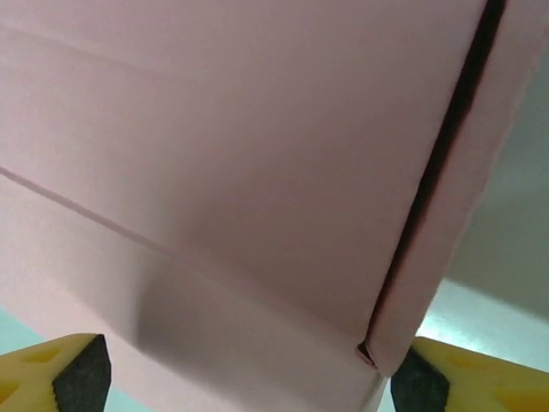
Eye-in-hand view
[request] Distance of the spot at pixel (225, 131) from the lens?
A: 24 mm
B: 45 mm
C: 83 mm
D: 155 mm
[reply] C: 83 mm
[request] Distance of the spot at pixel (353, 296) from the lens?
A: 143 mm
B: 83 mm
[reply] B: 83 mm
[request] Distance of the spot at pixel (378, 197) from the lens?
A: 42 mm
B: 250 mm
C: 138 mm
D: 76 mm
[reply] D: 76 mm
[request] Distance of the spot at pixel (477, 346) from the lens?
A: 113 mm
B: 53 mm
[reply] A: 113 mm
